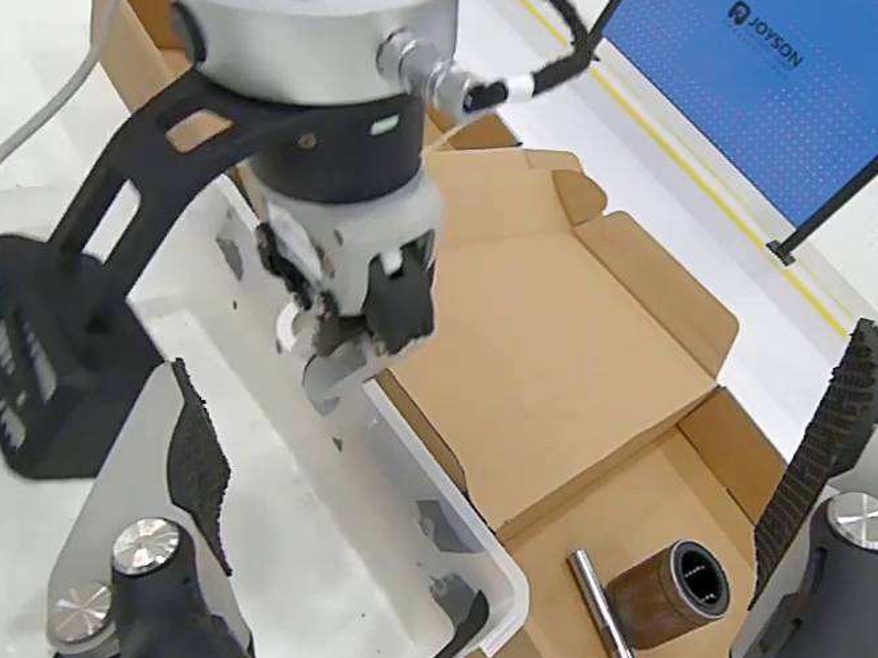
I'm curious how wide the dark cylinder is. Approx. 4.9 cm.
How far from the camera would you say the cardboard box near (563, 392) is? Approx. 45.7 cm.
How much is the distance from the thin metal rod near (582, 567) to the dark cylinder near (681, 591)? Approx. 7.4 cm.
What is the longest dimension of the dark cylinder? Approx. 7.5 cm.
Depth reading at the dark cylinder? Approx. 38.2 cm.
